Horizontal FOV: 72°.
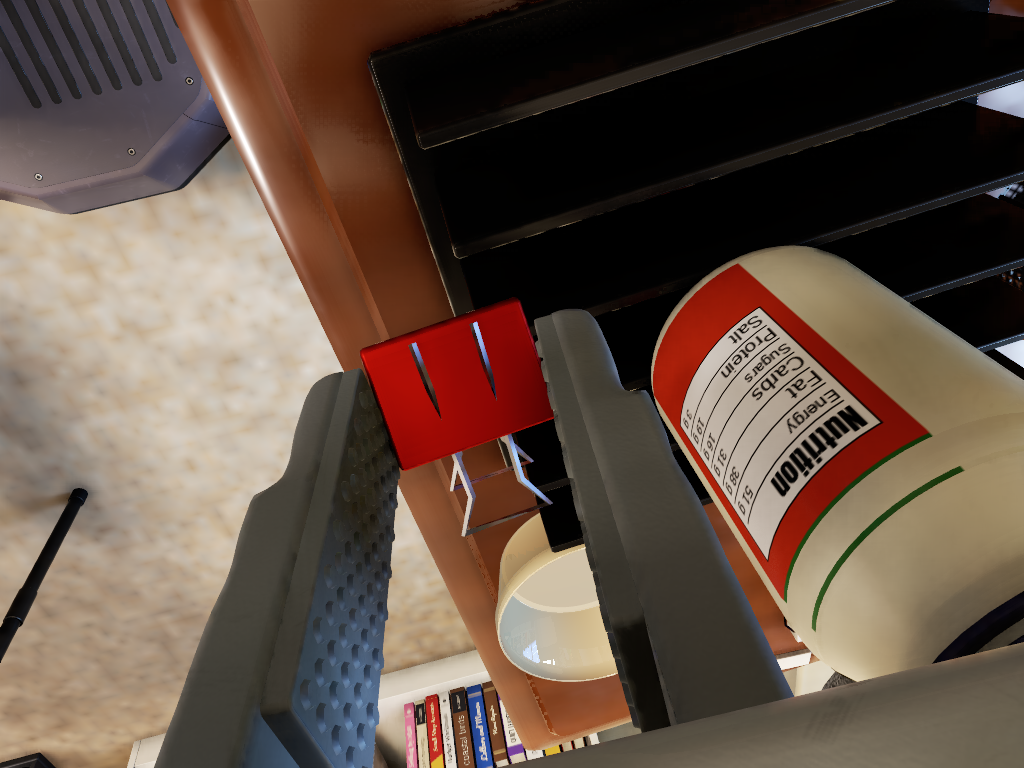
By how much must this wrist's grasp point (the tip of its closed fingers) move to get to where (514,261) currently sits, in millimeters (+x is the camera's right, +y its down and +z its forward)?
(11, -35, 85)

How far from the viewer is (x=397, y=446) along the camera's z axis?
0.132 m

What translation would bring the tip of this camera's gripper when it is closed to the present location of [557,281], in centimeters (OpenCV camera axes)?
(2.4, -2.6, 6.7)

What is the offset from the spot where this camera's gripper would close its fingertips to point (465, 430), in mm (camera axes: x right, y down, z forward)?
(2, 14, -13)

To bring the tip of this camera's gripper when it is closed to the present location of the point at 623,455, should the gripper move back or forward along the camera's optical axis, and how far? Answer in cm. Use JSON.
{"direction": "back", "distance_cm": 5.8}

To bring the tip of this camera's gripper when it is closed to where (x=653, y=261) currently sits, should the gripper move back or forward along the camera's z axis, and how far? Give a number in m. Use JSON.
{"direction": "forward", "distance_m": 0.062}

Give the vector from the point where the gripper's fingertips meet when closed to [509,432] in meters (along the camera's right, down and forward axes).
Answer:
(0.010, 0.014, -0.012)

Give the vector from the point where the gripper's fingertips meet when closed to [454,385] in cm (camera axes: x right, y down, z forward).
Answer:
(-0.1, 0.5, -1.3)

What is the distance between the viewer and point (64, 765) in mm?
1742

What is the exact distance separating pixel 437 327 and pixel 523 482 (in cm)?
3.4

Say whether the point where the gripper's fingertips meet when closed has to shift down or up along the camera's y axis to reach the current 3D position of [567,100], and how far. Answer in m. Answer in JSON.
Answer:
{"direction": "up", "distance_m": 0.061}

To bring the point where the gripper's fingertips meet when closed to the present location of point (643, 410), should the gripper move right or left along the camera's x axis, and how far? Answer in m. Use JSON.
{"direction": "right", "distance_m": 0.028}

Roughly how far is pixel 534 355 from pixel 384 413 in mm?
30

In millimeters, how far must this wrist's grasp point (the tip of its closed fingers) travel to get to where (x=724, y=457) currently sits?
65

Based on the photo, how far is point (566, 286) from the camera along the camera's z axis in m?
0.208

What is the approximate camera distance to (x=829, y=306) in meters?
0.161

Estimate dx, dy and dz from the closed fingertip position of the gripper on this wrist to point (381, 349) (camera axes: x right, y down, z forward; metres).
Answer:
(-0.014, -0.001, -0.014)

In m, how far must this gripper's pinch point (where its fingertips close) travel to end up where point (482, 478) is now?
0.027

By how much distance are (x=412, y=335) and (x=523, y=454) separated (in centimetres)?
3.7

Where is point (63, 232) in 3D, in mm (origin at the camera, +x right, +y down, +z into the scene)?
(-685, -232, 1079)
